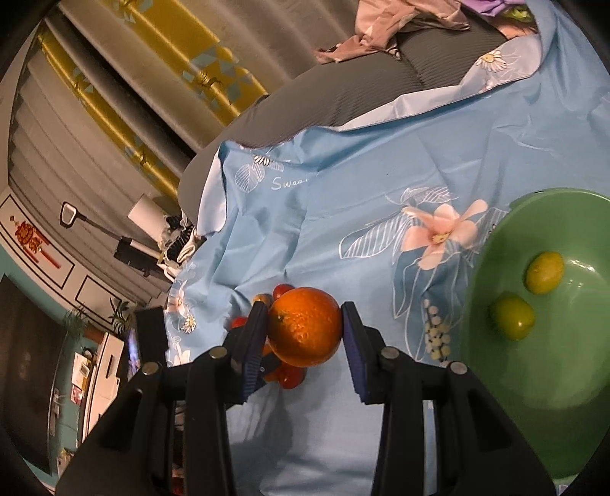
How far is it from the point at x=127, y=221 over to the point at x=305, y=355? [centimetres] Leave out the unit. 166.9
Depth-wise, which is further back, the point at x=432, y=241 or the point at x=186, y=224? point at x=186, y=224
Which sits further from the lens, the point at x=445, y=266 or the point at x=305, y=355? point at x=445, y=266
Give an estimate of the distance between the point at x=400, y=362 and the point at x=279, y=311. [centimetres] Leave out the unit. 5.8
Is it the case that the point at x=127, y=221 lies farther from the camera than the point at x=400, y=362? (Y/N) Y.
